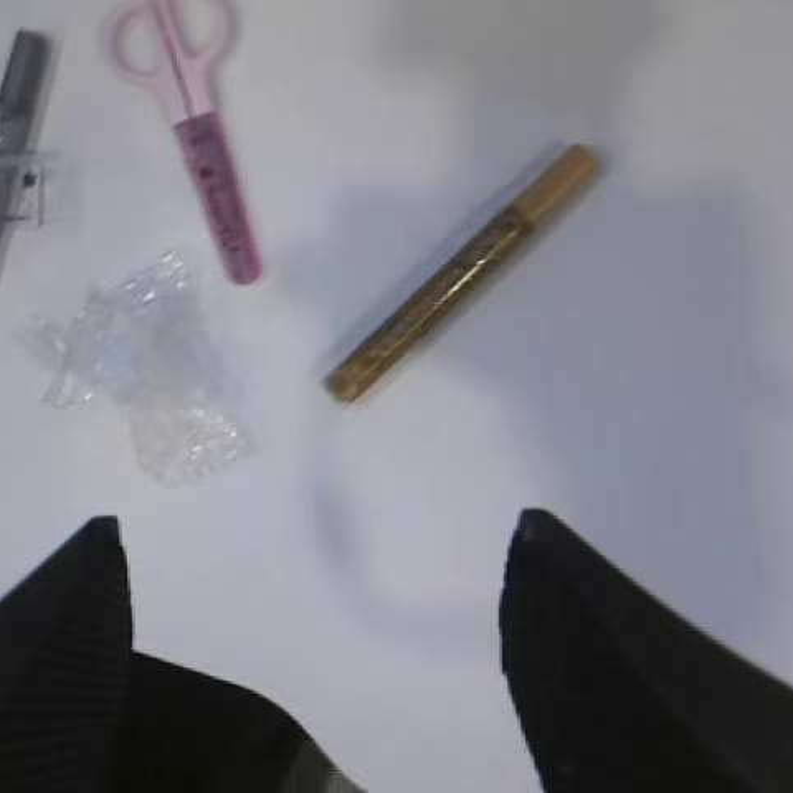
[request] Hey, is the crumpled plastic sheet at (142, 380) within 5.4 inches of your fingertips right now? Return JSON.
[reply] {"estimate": false}
